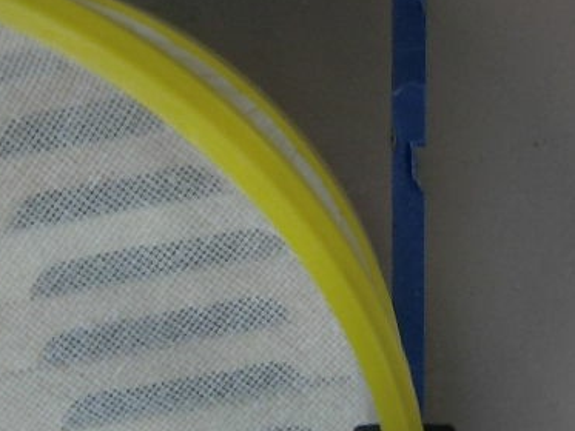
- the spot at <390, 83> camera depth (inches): 8.1
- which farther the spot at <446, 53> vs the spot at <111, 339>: spot at <446, 53>
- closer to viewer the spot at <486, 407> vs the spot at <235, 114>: spot at <235, 114>
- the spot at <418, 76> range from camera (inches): 8.1
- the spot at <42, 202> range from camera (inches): 6.5
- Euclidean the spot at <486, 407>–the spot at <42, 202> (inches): 5.6
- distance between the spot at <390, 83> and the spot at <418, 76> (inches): 0.3
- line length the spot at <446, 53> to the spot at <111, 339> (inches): 4.7
